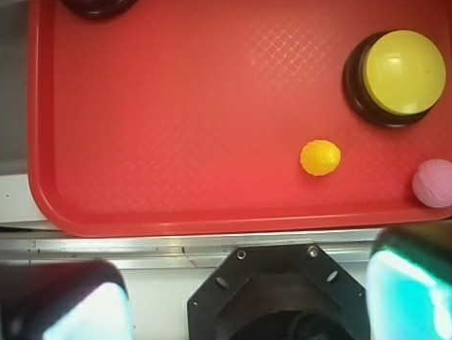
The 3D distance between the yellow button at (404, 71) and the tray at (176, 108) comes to 203mm.
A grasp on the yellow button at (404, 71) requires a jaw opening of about 71mm.
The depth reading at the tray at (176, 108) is 298mm.
